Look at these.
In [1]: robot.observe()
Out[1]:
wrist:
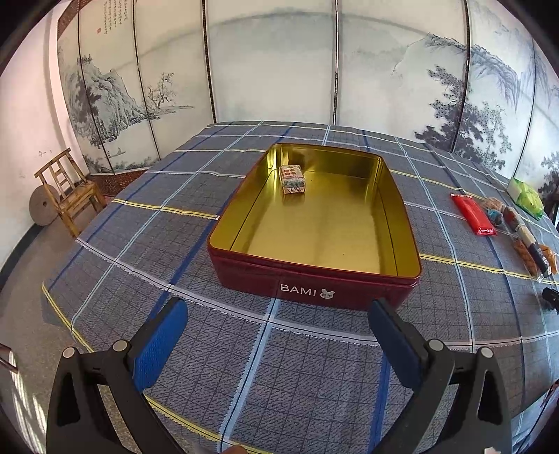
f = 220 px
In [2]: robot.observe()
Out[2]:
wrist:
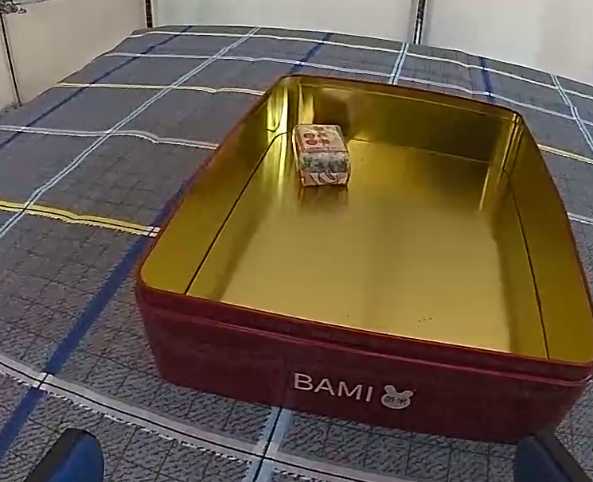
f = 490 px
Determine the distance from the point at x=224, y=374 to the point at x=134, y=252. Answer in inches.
~4.4in
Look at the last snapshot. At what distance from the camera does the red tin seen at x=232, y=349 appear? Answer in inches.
~6.7in
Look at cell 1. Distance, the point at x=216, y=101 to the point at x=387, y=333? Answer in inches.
~37.5in
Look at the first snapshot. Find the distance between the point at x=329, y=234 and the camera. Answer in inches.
~9.6in
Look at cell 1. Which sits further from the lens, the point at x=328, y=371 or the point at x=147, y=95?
The point at x=147, y=95
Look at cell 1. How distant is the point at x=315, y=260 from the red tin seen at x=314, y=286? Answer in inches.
~2.4in
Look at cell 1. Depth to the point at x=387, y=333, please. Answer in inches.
~3.2in
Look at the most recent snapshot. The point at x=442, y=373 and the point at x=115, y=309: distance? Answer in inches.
~6.1in
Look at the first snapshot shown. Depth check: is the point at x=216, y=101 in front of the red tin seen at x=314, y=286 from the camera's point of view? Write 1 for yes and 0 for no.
0
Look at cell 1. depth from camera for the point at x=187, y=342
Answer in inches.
~6.0in
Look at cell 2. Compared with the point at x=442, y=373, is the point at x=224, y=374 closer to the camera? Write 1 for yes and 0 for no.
0
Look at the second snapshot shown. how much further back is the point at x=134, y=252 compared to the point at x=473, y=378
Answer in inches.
~4.2in
